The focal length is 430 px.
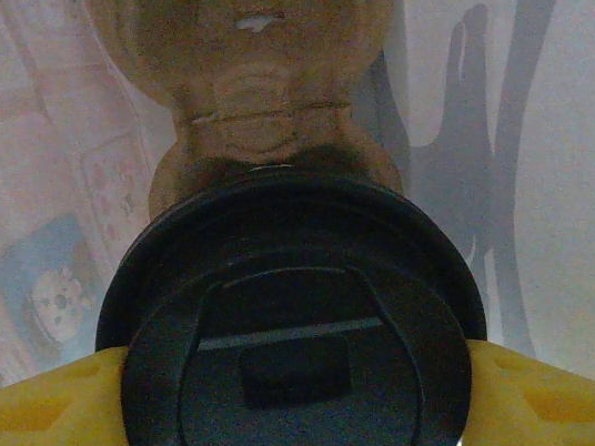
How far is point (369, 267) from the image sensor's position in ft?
0.247

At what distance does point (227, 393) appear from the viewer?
80mm

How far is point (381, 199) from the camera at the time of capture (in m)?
0.088

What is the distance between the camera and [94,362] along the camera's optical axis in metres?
0.084

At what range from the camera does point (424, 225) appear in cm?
9.2

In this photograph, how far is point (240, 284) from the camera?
0.245 feet

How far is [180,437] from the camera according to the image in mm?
81

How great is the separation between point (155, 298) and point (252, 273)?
0.021 meters

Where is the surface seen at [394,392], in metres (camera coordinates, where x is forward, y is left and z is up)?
(0.083, -0.018, -0.032)

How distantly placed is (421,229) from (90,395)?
0.229 ft

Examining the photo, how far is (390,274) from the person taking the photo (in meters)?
0.076

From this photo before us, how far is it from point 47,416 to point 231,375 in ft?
0.099

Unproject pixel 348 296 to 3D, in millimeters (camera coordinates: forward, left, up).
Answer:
(76, -9, -13)

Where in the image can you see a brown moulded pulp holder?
(249, 51)

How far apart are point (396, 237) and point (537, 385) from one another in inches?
1.38
